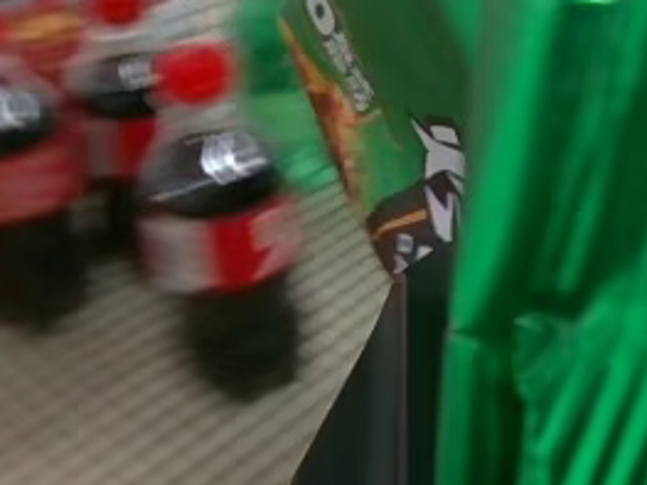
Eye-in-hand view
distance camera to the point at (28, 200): 44 cm.
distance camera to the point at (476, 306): 6 cm.
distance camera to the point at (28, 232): 45 cm.
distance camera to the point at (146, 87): 46 cm.
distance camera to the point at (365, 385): 8 cm.
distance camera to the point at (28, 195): 44 cm.
